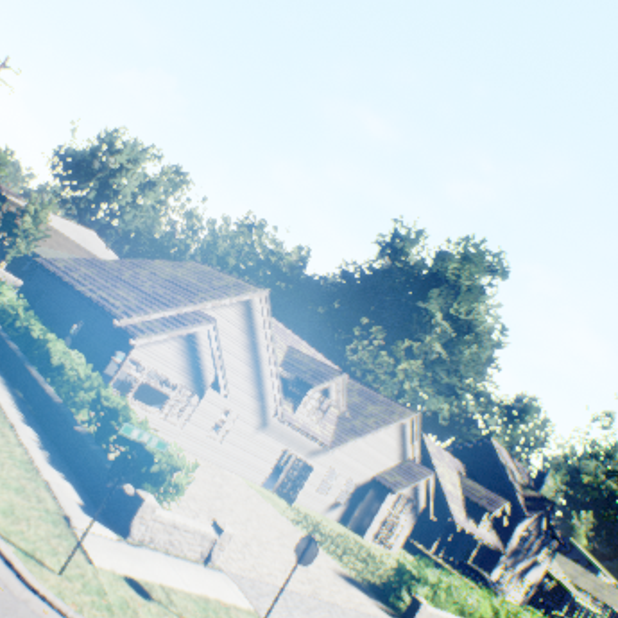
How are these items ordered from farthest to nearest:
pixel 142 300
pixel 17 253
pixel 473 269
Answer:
pixel 473 269 > pixel 17 253 > pixel 142 300

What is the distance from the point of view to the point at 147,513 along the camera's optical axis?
1142 cm

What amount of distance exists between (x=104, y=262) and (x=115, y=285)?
4185 millimetres

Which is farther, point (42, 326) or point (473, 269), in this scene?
point (473, 269)

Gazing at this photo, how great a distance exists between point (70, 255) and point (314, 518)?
153ft

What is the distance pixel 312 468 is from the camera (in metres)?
29.5

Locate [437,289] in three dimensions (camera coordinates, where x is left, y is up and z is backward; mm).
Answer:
(-15297, 2560, -75166)

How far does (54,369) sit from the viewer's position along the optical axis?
16935 millimetres

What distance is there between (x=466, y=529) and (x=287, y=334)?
21.7m

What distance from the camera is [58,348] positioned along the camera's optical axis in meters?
17.5

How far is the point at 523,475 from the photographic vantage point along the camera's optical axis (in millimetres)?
59412

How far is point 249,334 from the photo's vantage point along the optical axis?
25.5 meters

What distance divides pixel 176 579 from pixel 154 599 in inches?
55.4

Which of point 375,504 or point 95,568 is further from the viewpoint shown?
point 375,504

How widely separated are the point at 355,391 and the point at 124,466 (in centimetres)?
2938

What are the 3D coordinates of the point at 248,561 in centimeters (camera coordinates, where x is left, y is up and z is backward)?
(175, -678, -1558)

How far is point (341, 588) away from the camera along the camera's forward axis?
19533 mm

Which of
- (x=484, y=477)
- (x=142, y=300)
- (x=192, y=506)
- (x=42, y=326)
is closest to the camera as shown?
(x=192, y=506)

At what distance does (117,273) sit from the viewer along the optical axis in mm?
25842

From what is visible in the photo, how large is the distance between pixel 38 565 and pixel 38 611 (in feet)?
3.27

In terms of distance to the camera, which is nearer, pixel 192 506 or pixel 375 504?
pixel 192 506

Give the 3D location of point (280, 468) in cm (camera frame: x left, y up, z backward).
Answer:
(236, -1141, -4179)

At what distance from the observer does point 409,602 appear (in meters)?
20.7
